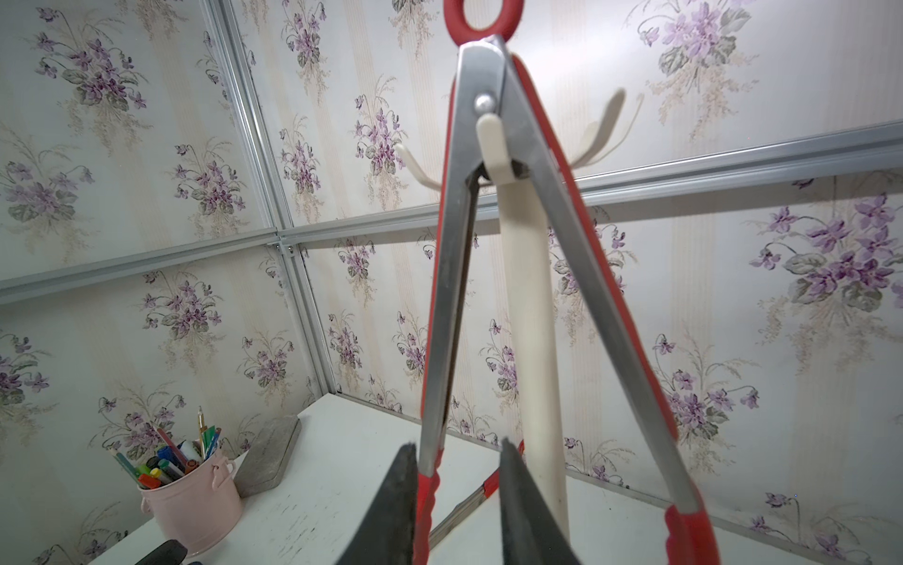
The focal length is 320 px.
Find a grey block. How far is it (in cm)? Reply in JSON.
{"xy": [271, 456], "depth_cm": 56.4}
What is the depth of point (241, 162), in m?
0.675
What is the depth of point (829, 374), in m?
0.322
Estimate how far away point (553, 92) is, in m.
0.389
